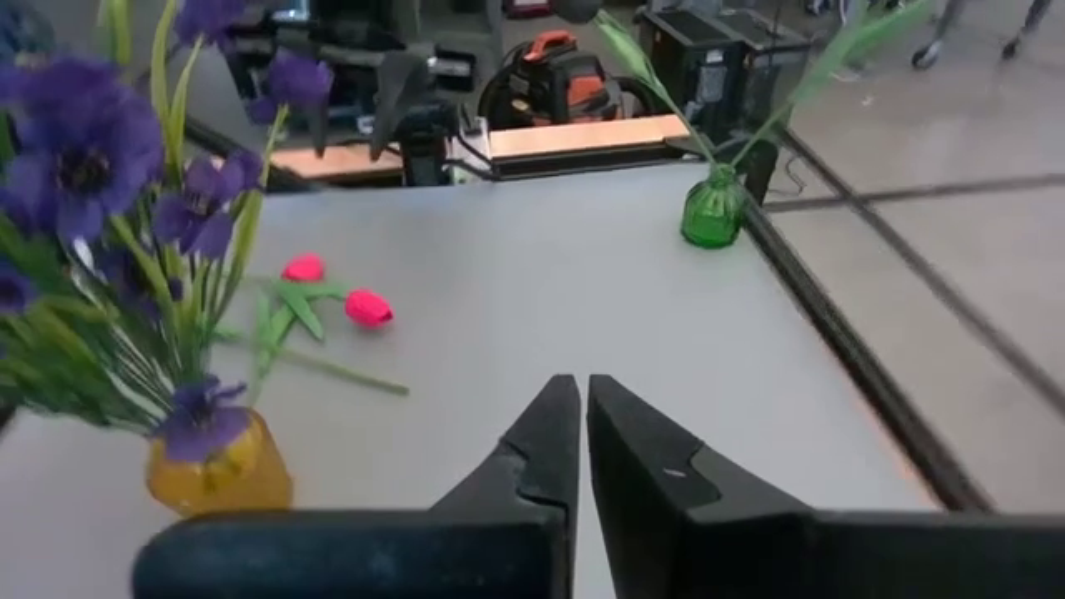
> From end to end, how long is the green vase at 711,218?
Roughly 8.8 centimeters.
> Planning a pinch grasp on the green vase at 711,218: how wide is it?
Roughly 5.7 centimeters.
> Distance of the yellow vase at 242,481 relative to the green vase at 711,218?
Roughly 48.9 centimeters.
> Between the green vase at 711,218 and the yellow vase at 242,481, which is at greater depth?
The green vase.
